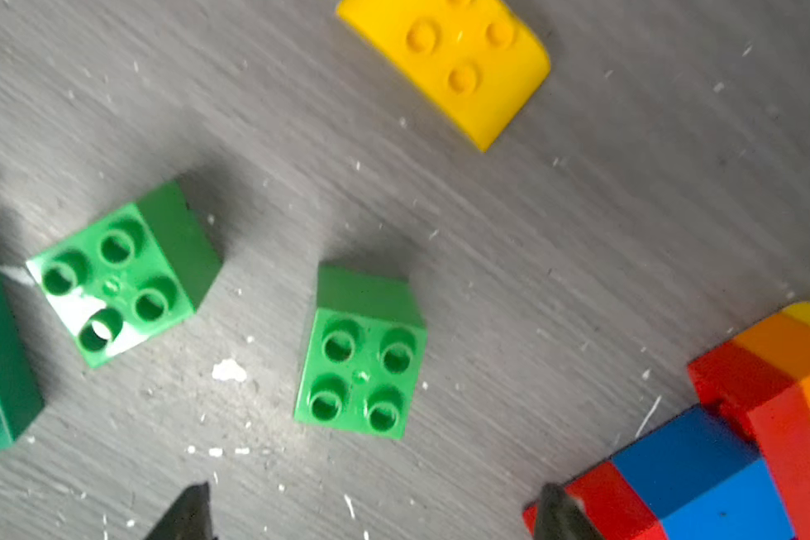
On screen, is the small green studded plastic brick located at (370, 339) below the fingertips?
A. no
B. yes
A.
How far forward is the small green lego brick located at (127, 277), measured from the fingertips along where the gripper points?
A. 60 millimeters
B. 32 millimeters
A.
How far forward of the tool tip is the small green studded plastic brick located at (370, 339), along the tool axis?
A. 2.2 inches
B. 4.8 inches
A.
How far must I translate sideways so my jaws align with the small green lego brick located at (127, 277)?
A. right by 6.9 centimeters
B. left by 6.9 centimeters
B.
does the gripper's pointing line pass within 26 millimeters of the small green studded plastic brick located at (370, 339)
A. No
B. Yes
B.
